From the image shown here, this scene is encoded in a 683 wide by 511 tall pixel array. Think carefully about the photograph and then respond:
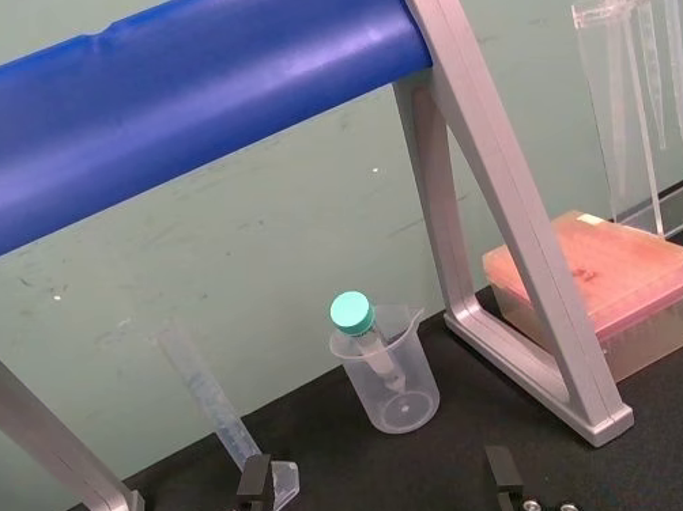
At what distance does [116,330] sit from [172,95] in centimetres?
51.3

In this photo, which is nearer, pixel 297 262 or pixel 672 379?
pixel 672 379

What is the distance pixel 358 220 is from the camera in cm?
69.9

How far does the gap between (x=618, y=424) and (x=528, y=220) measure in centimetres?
11.5

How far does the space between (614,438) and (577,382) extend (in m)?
0.041

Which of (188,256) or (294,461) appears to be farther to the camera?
(188,256)

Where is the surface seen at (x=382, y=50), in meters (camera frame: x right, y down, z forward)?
(0.019, -0.094, 0.249)

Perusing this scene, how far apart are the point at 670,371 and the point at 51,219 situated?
319mm

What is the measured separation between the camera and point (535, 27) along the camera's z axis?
0.676 metres

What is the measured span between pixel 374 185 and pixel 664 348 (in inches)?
17.41

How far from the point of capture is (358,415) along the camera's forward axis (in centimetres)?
37.6

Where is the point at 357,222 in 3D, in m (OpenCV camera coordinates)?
(0.020, -0.043, 0.699)

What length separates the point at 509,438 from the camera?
0.301 meters

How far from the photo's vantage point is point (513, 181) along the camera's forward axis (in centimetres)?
24.6

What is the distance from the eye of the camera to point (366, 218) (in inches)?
27.57

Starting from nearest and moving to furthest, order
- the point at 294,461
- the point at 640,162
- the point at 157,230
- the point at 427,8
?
the point at 427,8, the point at 640,162, the point at 294,461, the point at 157,230

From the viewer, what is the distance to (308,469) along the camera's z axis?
347 mm

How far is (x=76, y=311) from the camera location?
0.660 metres

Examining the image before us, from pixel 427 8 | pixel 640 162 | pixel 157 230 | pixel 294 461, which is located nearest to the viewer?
pixel 427 8

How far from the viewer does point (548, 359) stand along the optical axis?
12.85 inches

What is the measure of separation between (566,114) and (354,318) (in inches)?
22.37

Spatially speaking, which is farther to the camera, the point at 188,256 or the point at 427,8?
the point at 188,256

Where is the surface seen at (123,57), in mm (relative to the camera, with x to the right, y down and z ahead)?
(-93, -84, 234)
